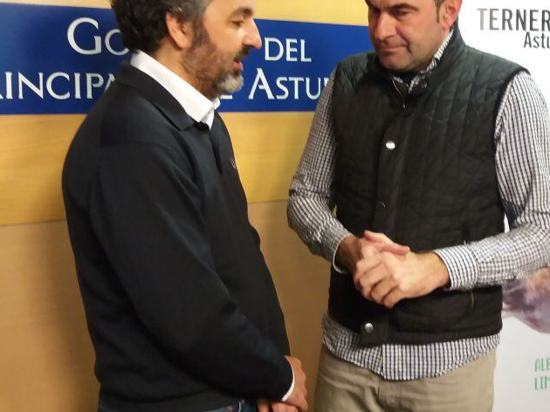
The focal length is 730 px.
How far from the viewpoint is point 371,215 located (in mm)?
1692

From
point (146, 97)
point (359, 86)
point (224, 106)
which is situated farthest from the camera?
point (224, 106)

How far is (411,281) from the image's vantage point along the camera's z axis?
148 cm

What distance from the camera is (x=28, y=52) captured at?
75.7 inches

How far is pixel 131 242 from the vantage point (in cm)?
138

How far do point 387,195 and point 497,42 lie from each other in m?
0.93

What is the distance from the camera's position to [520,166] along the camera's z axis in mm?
1595

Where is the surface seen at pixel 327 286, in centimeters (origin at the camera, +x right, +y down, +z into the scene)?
(19, 29, 258)

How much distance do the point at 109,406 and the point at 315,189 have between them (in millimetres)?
691

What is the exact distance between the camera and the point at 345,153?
5.69 feet

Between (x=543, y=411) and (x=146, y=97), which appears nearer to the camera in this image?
(x=146, y=97)

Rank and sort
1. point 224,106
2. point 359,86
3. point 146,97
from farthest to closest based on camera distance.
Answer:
point 224,106 → point 359,86 → point 146,97

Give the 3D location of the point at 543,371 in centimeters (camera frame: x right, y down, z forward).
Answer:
(93, 57, 246)

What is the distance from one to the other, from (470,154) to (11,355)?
132 centimetres

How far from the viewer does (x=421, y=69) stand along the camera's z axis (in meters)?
1.66

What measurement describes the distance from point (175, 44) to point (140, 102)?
18 centimetres

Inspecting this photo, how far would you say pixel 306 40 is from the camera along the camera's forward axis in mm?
2352

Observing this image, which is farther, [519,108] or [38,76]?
[38,76]

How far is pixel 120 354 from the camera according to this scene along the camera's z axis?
59.5 inches

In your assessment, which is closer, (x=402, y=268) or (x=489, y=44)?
(x=402, y=268)

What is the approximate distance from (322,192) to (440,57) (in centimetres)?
46

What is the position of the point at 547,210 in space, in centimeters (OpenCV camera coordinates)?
(62, 1, 160)

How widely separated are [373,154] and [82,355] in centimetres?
105
